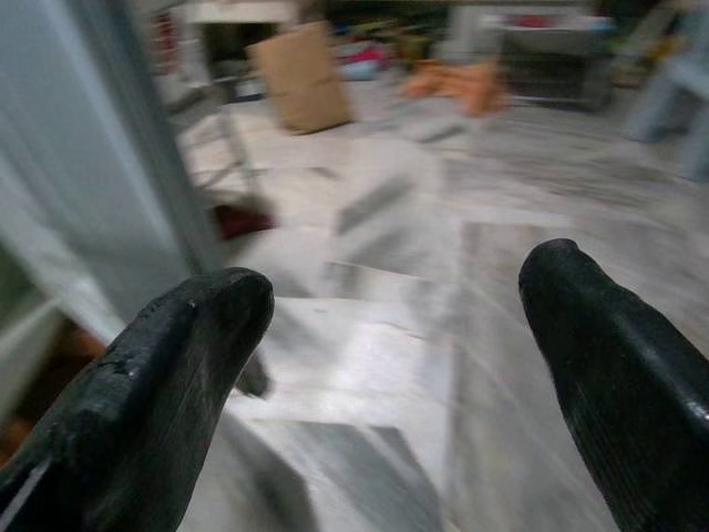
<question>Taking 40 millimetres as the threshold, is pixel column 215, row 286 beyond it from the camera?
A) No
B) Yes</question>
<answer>B</answer>
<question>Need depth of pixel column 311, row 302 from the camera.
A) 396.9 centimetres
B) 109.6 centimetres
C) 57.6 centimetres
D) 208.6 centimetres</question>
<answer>B</answer>
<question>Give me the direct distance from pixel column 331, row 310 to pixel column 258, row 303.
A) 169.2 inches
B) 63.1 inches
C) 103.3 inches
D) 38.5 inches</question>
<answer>D</answer>
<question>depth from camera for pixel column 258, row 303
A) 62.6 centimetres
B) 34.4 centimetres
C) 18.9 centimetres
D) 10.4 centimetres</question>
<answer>D</answer>
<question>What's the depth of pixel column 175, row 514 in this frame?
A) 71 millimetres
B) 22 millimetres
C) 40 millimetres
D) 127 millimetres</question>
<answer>A</answer>
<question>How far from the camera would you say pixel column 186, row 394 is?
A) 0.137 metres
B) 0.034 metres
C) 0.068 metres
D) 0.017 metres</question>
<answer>C</answer>
